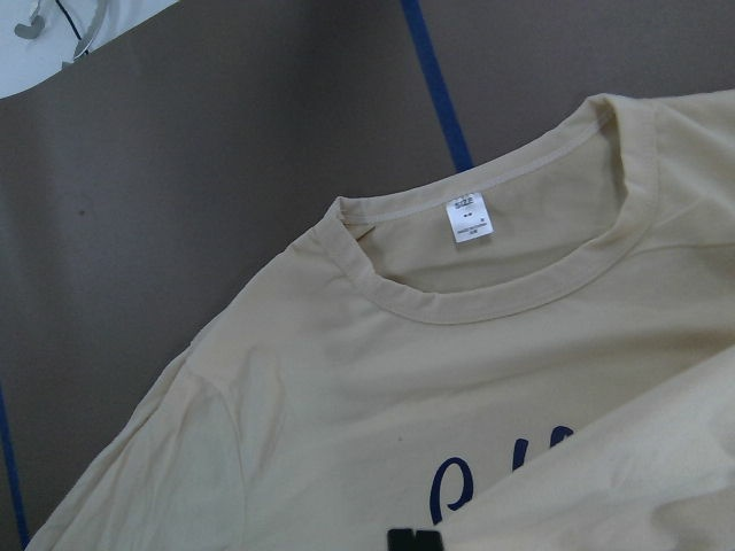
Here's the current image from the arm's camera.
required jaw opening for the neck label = 0.8 inches.
